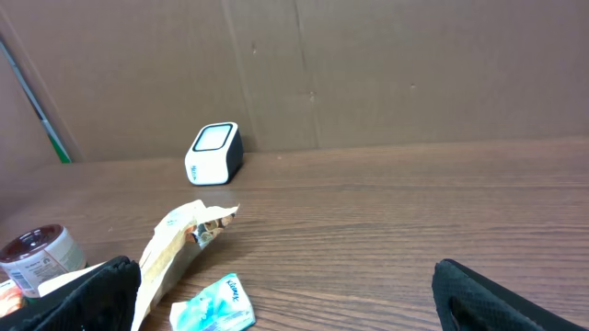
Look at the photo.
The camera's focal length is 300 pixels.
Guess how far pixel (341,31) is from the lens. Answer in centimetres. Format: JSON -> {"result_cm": 53.7}
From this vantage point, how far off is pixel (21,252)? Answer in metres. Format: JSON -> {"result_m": 0.335}
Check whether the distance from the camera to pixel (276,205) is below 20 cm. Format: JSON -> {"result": false}
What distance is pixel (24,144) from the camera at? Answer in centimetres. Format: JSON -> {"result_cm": 90.3}
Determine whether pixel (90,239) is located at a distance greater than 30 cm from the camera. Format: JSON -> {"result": true}
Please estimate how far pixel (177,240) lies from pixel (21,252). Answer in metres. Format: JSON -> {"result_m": 0.177}
